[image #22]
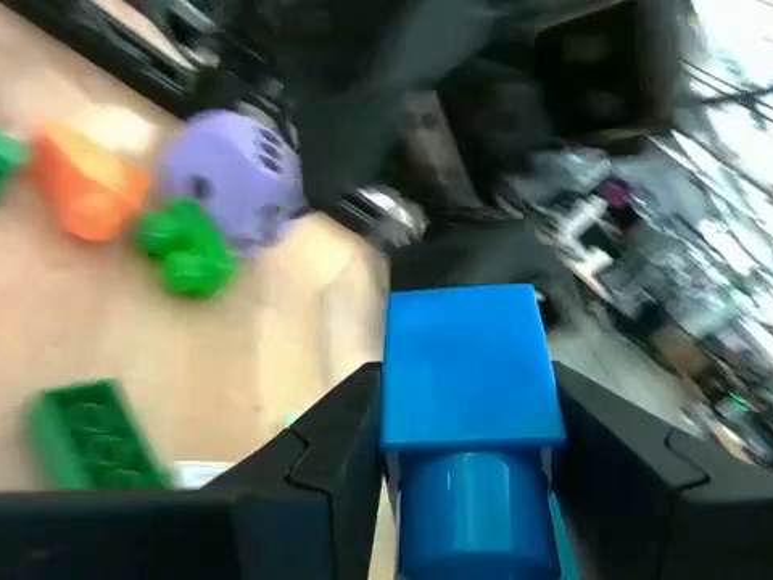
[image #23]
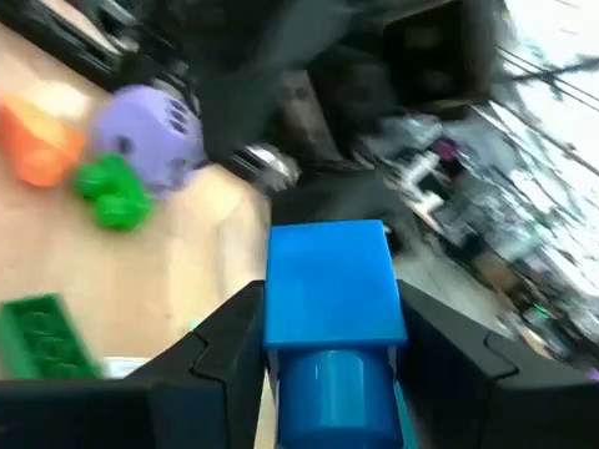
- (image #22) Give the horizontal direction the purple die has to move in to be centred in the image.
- right
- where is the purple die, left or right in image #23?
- left
